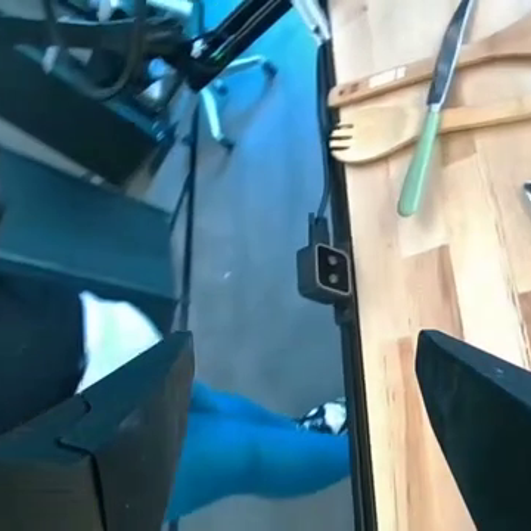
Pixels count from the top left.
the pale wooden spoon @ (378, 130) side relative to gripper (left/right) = right
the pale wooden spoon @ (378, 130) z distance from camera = 0.478 metres
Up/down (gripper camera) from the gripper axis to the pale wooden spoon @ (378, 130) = up
